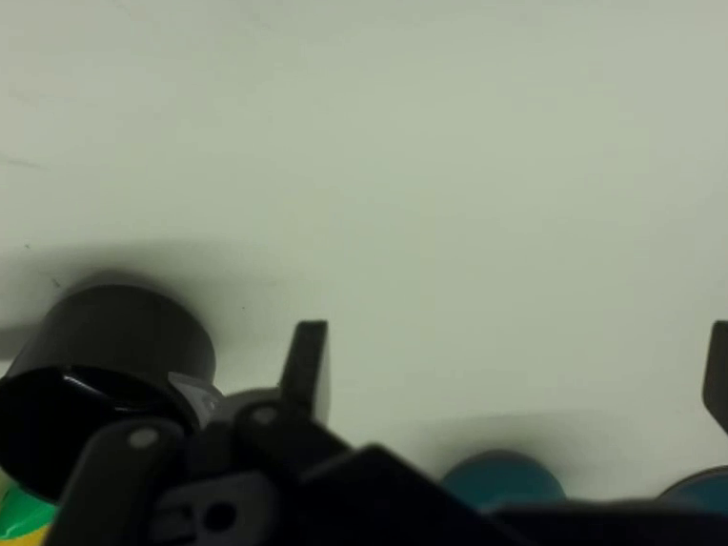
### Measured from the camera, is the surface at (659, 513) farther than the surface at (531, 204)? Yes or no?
No.

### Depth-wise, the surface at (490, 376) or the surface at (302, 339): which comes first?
The surface at (302, 339).

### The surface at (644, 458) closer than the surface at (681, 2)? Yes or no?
No.

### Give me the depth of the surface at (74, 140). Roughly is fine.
38cm.

